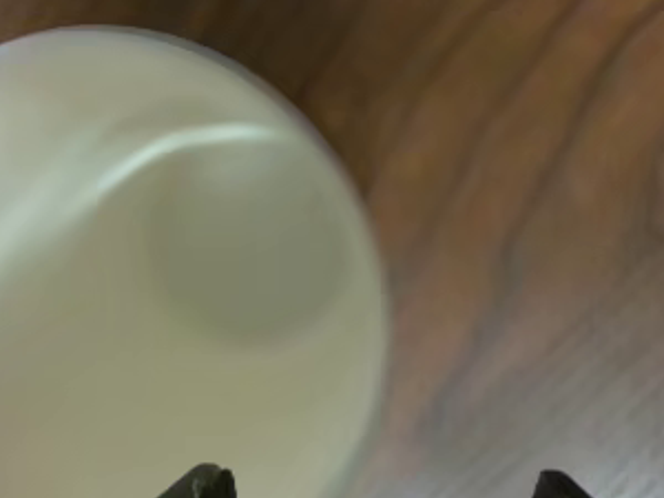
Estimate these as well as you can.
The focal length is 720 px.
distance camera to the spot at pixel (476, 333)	6.9in
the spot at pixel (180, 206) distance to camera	6.8in
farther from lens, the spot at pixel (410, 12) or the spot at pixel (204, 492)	The spot at pixel (410, 12)
